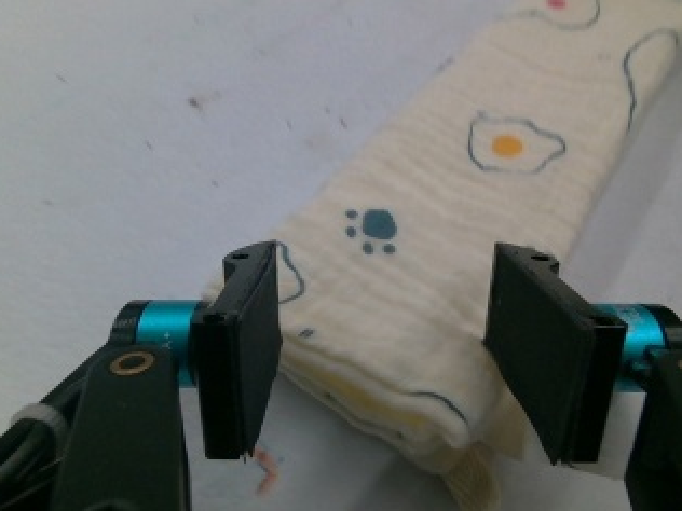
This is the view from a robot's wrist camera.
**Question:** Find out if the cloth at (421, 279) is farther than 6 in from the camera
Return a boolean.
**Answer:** False

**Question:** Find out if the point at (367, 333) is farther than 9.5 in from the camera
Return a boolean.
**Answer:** False

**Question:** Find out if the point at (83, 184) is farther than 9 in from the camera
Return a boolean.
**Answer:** False

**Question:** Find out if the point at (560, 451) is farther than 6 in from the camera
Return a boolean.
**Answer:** False

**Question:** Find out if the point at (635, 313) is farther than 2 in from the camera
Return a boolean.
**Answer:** True

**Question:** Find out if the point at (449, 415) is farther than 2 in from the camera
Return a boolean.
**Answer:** True

